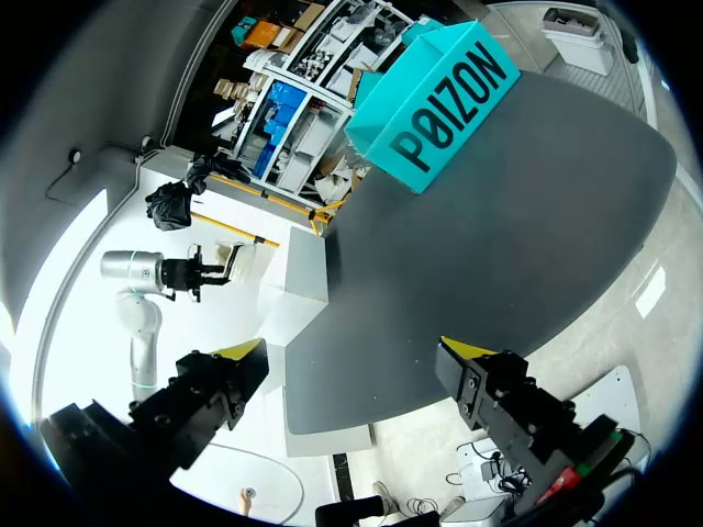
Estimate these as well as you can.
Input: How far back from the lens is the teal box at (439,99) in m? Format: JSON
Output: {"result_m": 0.323}
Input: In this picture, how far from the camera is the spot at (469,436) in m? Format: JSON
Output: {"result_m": 0.741}
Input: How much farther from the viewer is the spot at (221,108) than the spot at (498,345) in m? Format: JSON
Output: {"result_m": 2.313}
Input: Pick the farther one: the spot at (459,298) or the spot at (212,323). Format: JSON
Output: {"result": "spot at (212,323)"}
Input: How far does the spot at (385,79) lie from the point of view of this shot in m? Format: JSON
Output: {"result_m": 0.497}
